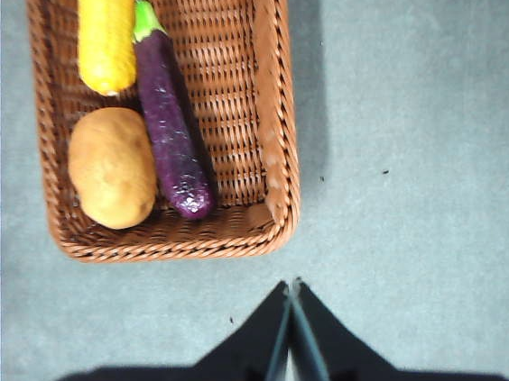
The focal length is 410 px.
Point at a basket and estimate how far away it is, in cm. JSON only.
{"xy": [271, 113], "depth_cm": 29.5}
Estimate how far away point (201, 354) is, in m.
0.37
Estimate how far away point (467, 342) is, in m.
0.34
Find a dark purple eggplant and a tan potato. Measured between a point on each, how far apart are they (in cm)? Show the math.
Dark purple eggplant: at (171, 131), depth ≈ 30.5 cm
Tan potato: at (112, 167), depth ≈ 28.5 cm
Gap in the image plane ≈ 4.6 cm
Depth gap = 30.5 - 28.5 = 2.0 cm
Total distance = √(gap in the image plane² + depth gap²) = √(4.6² + 2.0²) = 5.0 cm
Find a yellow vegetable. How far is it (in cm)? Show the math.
Location: (106, 41)
Edges: (78, 46), (133, 46)
Size in the image = 133 - 78 = 55 px
Real size ≈ 3.9 cm
Depth = focal length × real size / size in the image = 410 × 3.9 / 55 = 29.1 cm
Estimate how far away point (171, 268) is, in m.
0.36
